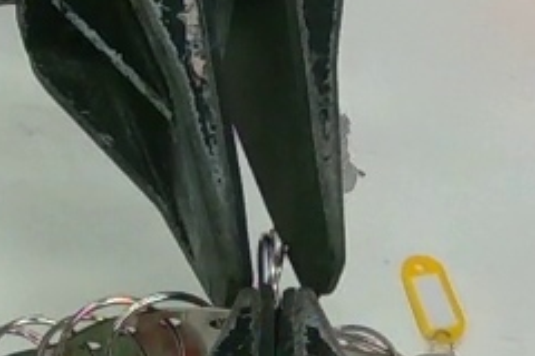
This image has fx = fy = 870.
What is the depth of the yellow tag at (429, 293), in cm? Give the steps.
Actual span ≈ 4.8 cm
Edge pixels: (415, 257), (451, 346)
Span in pixels = √((451 - 415)² + (346 - 257)²) = 96 px
Distance from the camera = focal length · actual span / span in pixels = 870 · 4.8 / 96 = 43.5 cm
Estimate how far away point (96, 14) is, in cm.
17.1
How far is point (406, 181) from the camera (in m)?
0.463
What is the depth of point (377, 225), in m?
0.438
